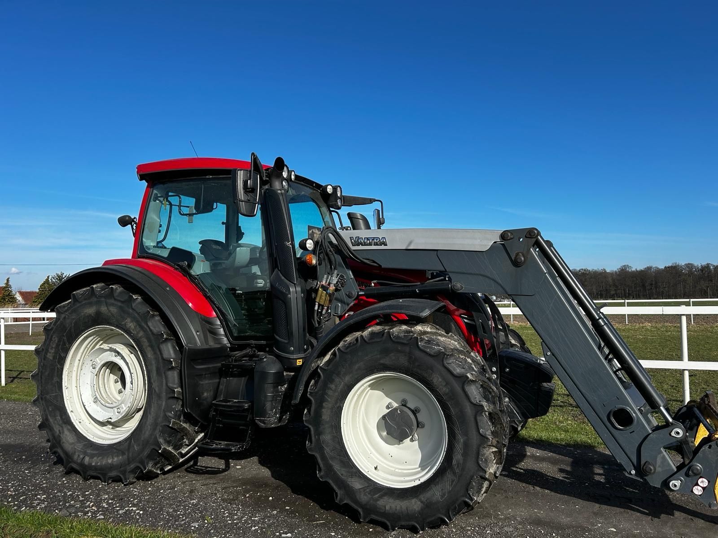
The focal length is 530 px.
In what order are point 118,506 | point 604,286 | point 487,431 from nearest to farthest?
point 487,431, point 118,506, point 604,286

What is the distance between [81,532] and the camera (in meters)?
3.34

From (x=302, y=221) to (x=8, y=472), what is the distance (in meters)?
3.37

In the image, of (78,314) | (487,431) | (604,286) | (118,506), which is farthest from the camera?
(604,286)

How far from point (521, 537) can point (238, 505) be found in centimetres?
194

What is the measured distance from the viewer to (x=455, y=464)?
326 centimetres

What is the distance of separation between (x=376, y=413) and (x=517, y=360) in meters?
1.26

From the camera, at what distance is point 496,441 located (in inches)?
127

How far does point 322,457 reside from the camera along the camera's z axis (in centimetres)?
359

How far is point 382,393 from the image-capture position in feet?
12.1

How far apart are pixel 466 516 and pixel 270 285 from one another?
7.38 feet

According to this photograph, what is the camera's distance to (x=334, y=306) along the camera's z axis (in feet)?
14.2

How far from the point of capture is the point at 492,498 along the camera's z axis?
3887mm

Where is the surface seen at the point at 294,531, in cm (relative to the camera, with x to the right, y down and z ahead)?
(-41, 167, 337)

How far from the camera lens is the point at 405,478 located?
11.5 ft

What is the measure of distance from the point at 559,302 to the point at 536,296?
16 centimetres

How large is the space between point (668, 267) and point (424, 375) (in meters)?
57.8

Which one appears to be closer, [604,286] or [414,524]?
[414,524]

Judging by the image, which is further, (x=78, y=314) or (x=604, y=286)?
(x=604, y=286)

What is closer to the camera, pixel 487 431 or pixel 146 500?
pixel 487 431

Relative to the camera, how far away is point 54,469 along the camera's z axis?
4.70 m

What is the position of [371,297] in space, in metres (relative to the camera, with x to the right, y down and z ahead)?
(0.10, 0.22, 4.25)

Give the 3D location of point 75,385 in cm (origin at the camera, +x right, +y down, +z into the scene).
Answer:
(-252, 104, 474)
